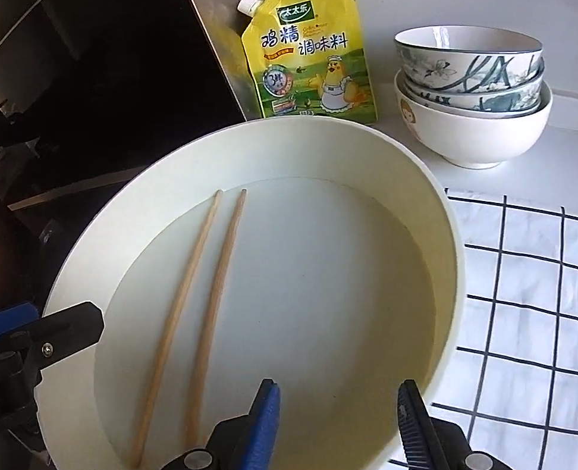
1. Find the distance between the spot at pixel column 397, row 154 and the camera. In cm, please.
21.8 cm
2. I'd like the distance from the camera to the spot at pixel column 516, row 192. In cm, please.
27.1 cm
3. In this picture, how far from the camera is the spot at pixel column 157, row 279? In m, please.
0.289 m
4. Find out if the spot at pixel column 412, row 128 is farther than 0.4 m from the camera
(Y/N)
N
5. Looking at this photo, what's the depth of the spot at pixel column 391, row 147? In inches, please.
8.7 in
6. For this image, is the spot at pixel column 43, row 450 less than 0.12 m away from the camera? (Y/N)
N
